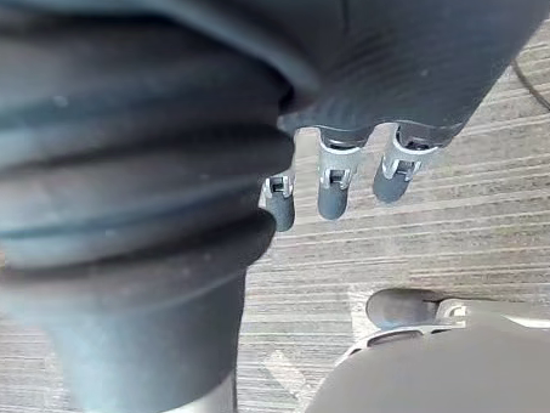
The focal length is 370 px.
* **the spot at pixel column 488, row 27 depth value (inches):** 3
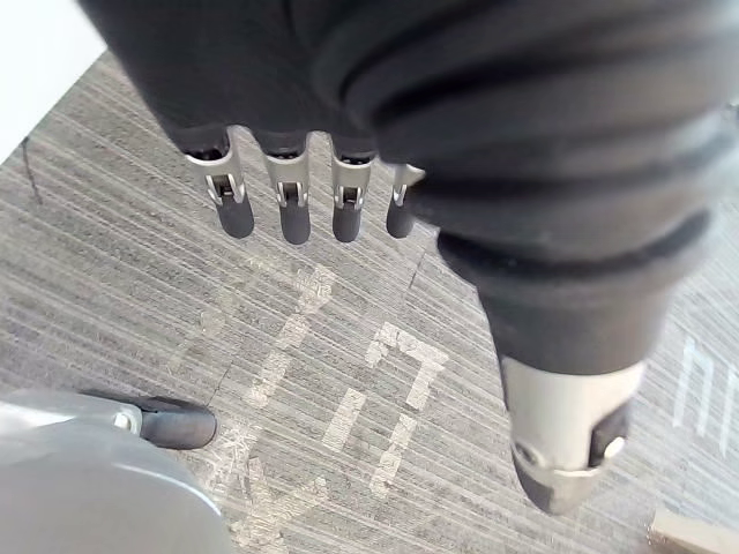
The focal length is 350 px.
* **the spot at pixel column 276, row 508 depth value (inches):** 22
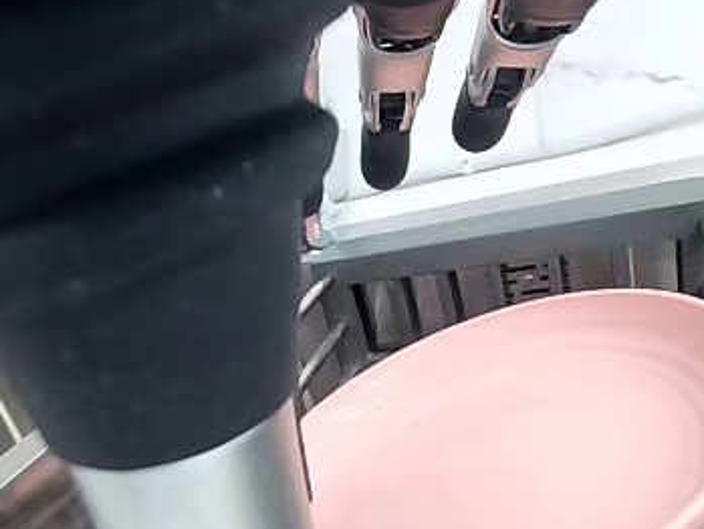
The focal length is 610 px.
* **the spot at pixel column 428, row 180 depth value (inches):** 20
